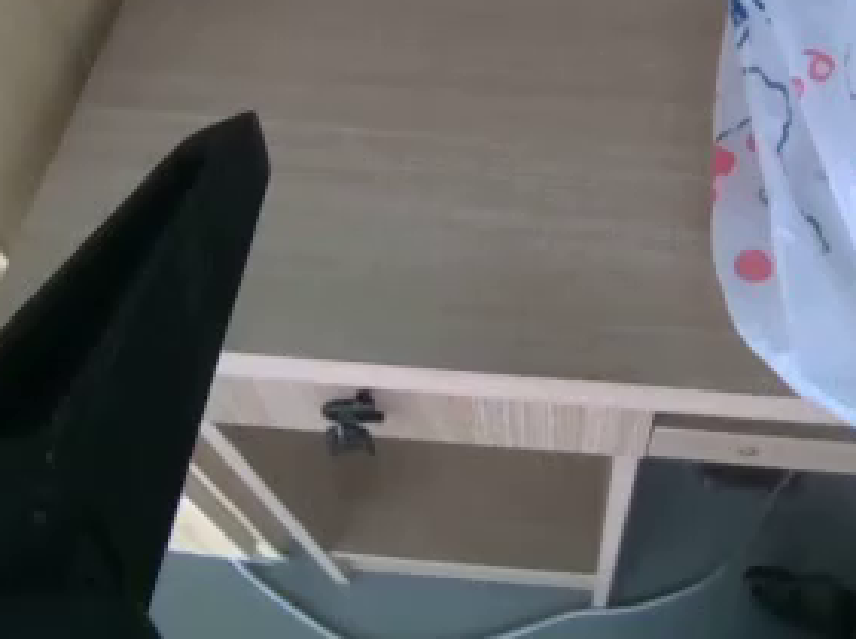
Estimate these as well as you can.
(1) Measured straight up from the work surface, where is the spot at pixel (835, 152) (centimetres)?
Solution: It's 8.7 centimeters up.
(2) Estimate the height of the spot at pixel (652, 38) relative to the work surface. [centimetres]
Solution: Its height is 0.0 centimeters.
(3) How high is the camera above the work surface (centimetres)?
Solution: It's 41.0 centimeters up.
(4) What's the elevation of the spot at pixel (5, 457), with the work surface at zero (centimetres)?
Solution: It's 33.3 centimeters up.
